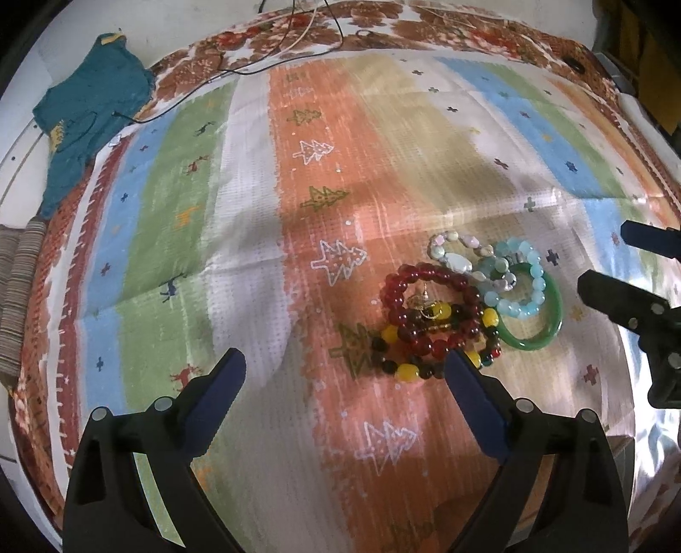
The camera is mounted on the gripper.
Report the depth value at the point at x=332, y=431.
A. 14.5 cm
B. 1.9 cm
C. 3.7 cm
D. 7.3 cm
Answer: A.
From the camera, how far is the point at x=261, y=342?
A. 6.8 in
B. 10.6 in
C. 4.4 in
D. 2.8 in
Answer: A.
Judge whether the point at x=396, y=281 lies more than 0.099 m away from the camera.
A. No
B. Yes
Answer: B.
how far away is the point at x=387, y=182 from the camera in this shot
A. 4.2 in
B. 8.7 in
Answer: B.
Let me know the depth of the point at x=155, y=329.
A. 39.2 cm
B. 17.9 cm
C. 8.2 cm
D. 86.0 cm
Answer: B.
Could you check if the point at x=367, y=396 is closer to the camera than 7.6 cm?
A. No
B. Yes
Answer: A.
